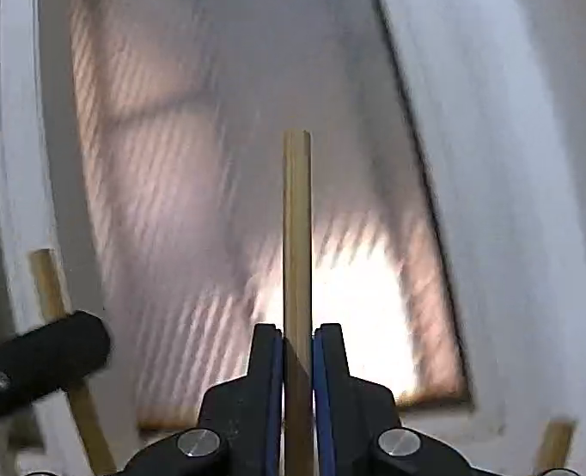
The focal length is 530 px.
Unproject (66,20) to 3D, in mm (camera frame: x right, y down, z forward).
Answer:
(-182, -172, 368)

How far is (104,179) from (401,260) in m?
0.23

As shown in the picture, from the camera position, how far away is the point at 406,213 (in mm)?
331

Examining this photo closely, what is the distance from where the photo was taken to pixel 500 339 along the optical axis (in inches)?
11.34

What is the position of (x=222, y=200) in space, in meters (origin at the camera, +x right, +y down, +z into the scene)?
(-0.049, -0.026, 0.367)

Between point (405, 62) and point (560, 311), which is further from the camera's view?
point (405, 62)

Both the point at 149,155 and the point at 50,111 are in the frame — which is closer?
the point at 50,111

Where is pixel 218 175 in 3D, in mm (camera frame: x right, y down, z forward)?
(-52, -44, 368)

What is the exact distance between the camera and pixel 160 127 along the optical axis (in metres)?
0.38

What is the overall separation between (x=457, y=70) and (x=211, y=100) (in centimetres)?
17.5

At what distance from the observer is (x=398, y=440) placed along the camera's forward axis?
0.264 feet

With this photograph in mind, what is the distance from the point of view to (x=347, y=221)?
1.123ft

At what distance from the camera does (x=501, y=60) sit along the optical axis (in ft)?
0.75

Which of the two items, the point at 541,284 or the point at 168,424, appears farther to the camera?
the point at 168,424

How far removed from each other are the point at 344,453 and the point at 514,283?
0.23m

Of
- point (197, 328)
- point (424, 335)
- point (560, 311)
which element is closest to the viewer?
point (560, 311)

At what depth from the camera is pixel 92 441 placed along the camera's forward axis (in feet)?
0.46

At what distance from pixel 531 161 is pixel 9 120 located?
1.124ft

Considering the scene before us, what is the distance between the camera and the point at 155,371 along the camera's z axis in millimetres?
386

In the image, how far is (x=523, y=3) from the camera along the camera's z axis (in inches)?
8.54

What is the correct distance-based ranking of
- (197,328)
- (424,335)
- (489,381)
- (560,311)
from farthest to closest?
1. (197,328)
2. (424,335)
3. (489,381)
4. (560,311)

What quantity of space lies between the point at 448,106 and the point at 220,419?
25.3 cm

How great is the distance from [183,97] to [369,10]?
149mm
